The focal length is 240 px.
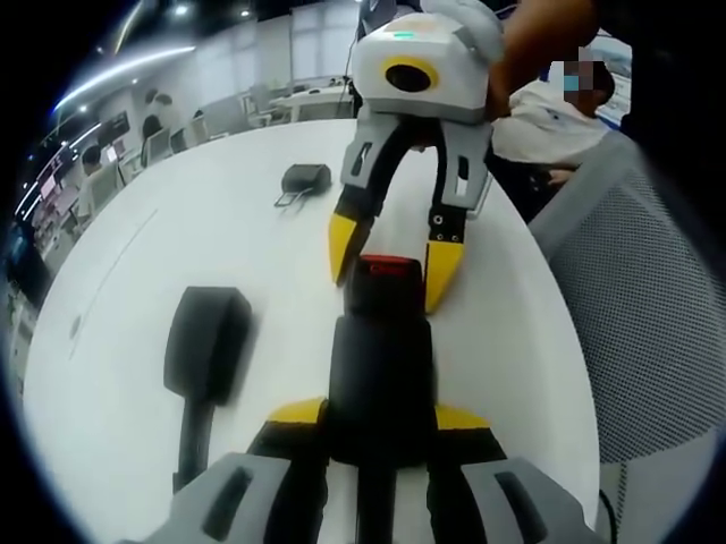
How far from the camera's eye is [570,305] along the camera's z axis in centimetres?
18.8

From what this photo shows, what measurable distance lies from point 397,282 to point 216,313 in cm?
11.3

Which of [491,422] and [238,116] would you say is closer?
[491,422]

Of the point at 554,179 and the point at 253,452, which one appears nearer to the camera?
the point at 253,452

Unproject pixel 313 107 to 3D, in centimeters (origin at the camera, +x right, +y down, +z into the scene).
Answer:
(-71.2, -217.2, 212.0)

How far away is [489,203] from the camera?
0.261 metres

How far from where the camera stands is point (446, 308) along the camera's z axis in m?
0.163

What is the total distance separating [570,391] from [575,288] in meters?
0.122

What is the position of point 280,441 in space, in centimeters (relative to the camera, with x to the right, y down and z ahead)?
(-3.4, 5.5, 7.1)

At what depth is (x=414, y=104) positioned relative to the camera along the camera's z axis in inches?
4.57

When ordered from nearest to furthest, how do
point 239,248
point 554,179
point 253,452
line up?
point 253,452
point 239,248
point 554,179

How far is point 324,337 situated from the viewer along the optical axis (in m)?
0.148

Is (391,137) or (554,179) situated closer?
(391,137)

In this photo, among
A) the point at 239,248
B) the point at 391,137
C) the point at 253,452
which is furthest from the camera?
the point at 239,248

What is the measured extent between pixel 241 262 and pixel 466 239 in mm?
207

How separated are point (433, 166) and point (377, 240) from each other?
8.26 inches

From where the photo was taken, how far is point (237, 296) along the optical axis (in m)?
0.137

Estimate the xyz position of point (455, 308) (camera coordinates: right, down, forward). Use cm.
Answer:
(5.7, 1.1, 16.4)

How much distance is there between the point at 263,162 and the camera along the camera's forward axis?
1.104ft

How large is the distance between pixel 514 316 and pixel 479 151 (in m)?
0.121

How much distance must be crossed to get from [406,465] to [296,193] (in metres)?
0.271

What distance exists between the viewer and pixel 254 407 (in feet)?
0.380

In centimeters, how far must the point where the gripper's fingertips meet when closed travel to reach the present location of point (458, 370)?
5.3

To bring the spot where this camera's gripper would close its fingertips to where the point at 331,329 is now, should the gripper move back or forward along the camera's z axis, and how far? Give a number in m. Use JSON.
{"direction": "forward", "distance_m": 0.036}

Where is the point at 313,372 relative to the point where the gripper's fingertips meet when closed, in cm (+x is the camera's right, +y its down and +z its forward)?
(-3.9, -1.2, 1.7)

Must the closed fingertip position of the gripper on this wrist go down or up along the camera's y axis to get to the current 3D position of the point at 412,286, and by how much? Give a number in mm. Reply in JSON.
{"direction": "up", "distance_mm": 63}

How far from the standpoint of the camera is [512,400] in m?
0.121
